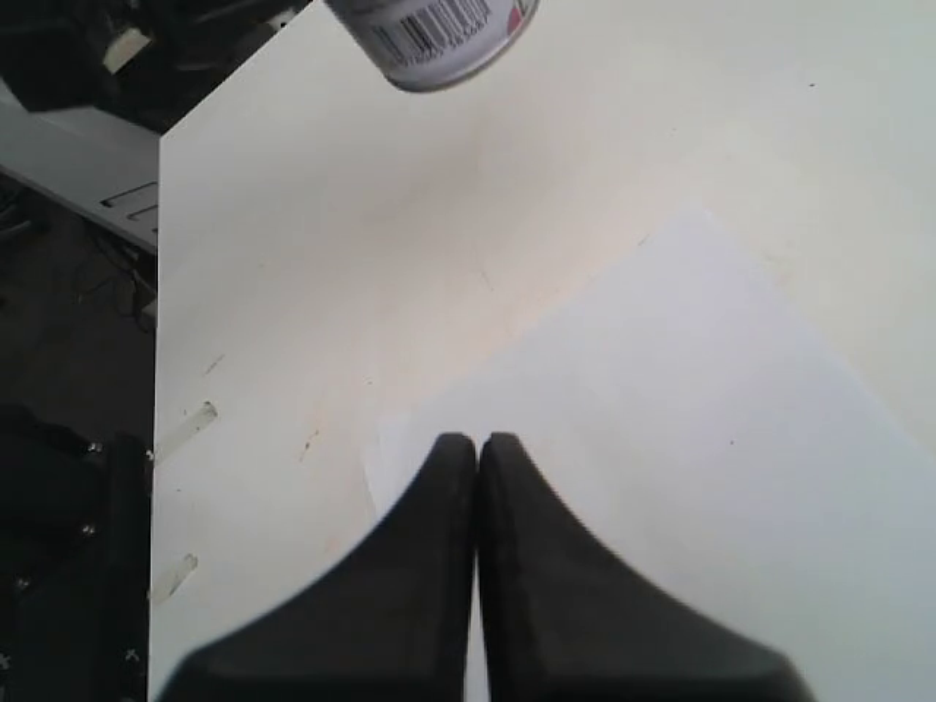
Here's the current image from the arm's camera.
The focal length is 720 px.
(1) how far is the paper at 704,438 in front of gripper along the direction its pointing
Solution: 163 mm
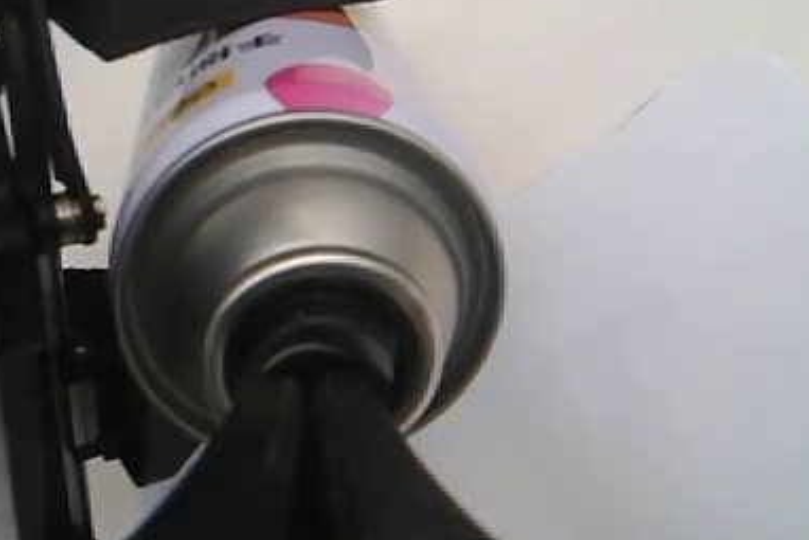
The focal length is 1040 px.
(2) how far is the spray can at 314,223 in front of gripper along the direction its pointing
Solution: 23 mm
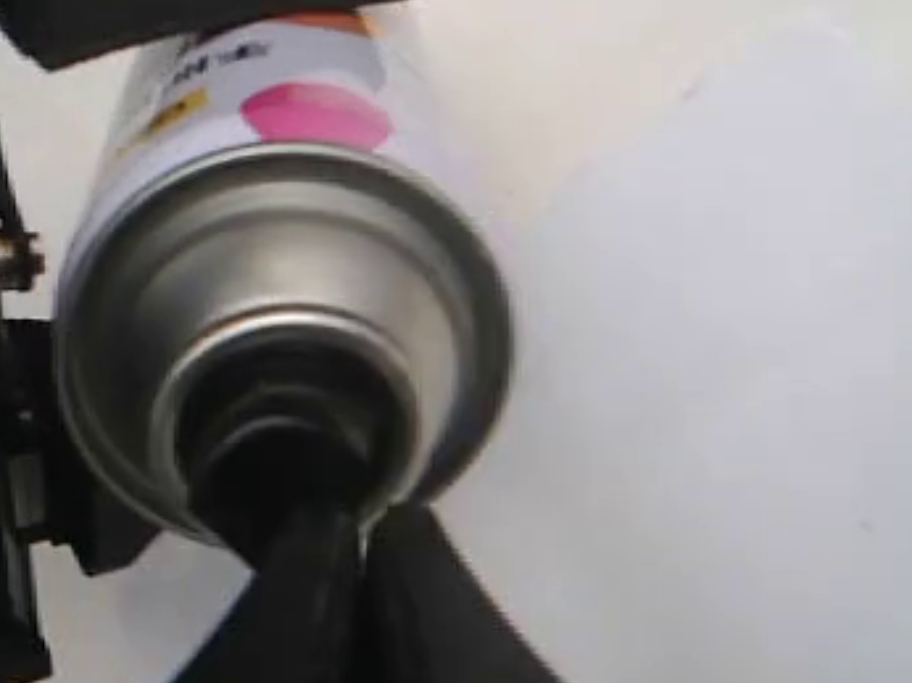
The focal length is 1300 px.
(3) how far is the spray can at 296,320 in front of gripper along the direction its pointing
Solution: 28 mm
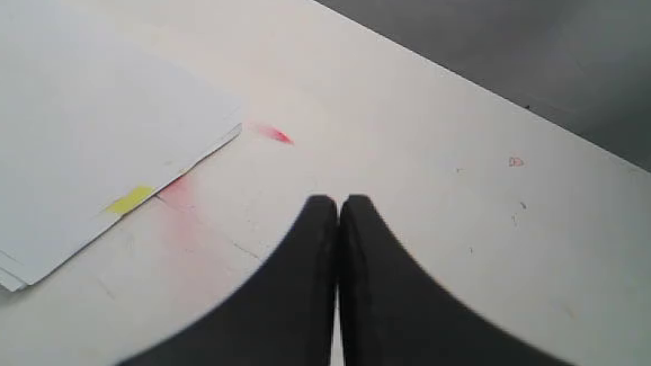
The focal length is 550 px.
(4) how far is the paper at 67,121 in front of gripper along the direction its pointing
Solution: 249 mm
